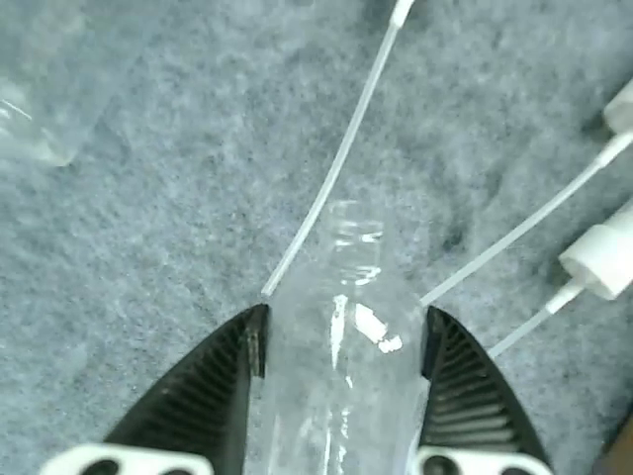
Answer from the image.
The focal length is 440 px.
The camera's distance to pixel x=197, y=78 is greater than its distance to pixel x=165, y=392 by 5.7 cm.
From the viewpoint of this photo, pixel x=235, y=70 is 14.4 cm away.
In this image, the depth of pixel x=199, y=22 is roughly 14.0 cm.
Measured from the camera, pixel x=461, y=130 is 15.5 cm away.
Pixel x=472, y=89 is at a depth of 15.2 cm.
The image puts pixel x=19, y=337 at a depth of 15.9 cm.
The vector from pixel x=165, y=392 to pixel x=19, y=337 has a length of 10.7 cm.
